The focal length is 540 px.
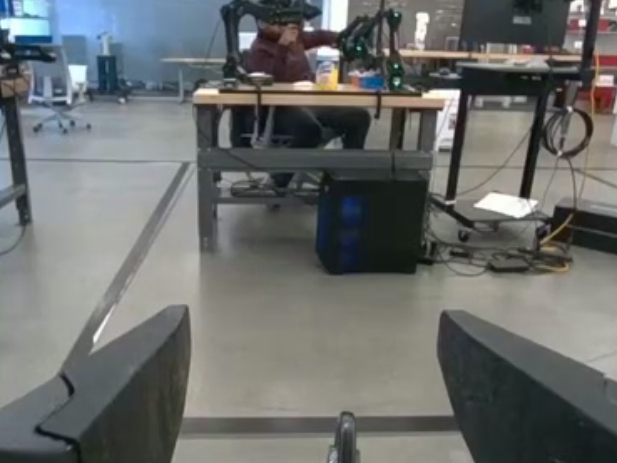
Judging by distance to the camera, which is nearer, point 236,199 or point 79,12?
point 236,199

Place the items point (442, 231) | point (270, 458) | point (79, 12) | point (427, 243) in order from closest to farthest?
point (270, 458) < point (427, 243) < point (442, 231) < point (79, 12)

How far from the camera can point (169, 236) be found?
2.059m

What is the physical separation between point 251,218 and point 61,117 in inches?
85.78

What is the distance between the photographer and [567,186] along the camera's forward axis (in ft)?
8.902

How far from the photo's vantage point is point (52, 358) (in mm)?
1351

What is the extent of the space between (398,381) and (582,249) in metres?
1.140

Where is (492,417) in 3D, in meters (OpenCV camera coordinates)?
(0.029, 0.030, 0.089)

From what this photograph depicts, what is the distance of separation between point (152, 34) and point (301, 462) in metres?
3.732

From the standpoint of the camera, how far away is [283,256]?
77.83 inches

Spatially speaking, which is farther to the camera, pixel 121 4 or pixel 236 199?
pixel 121 4

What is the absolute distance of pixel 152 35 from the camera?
402.8 cm

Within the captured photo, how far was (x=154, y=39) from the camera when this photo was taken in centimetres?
403.8

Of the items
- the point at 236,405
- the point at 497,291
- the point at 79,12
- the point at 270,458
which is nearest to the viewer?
the point at 270,458

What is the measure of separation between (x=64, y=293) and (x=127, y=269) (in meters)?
0.228

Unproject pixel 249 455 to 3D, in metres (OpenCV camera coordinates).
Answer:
(-0.120, 0.452, 1.080)

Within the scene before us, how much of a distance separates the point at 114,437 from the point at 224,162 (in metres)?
1.884

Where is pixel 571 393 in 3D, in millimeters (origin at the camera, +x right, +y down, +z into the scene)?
(34, 21, 73)

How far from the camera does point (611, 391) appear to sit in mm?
73

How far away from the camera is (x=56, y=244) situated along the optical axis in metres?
1.991

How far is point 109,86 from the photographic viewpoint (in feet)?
13.475

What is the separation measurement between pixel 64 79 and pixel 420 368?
11.908ft

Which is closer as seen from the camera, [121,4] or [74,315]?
[74,315]
